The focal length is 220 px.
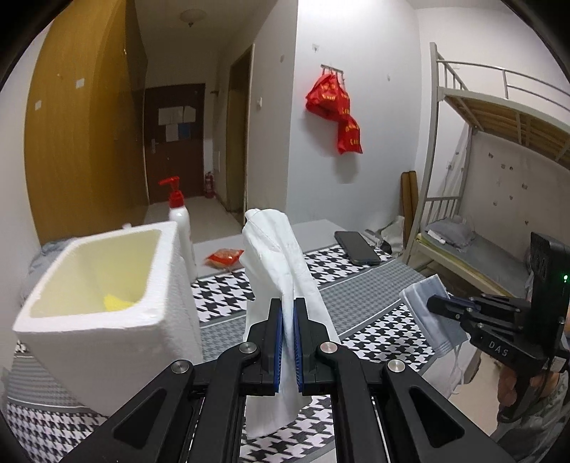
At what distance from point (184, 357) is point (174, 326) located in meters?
0.03

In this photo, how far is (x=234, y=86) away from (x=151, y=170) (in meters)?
1.99

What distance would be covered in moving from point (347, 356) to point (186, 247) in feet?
1.18

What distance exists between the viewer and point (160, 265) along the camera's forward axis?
0.539 ft

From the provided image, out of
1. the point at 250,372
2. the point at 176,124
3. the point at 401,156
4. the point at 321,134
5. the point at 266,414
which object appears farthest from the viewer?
the point at 176,124

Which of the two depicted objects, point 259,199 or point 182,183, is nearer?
point 259,199

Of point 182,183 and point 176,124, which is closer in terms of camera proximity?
point 176,124

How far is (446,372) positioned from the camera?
22.5cm

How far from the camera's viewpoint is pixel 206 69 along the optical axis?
2.61 m

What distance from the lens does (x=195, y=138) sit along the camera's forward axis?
3.17 m

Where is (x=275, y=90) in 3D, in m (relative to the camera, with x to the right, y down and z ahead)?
(-0.086, -1.165, 1.315)

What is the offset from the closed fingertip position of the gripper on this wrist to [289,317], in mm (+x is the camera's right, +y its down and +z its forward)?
(2, 1, -20)

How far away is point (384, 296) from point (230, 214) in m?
2.73

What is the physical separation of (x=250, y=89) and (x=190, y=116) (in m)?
1.92

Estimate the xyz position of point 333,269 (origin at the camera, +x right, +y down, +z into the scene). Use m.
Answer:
(0.101, 0.047, 0.471)

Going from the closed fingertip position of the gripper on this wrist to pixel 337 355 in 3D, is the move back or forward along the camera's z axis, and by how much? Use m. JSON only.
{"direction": "back", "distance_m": 0.058}

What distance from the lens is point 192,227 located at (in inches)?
98.13

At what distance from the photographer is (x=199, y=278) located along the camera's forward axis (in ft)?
1.37

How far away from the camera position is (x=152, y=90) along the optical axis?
237.4cm

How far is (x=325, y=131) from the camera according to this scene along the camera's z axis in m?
1.37

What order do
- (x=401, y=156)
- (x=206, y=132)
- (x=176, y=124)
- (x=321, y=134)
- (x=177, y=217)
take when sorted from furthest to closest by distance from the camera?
(x=206, y=132) > (x=176, y=124) > (x=401, y=156) > (x=321, y=134) > (x=177, y=217)

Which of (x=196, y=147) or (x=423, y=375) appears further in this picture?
(x=196, y=147)

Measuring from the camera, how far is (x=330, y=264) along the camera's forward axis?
0.49m

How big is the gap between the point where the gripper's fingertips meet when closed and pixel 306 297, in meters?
0.01

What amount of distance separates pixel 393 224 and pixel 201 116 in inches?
132.12

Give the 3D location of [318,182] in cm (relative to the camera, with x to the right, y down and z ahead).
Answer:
(23.0, -47.6, 154.4)

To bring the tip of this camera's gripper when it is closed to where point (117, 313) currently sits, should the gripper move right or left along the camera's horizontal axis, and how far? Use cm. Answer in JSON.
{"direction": "left", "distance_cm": 11.3}
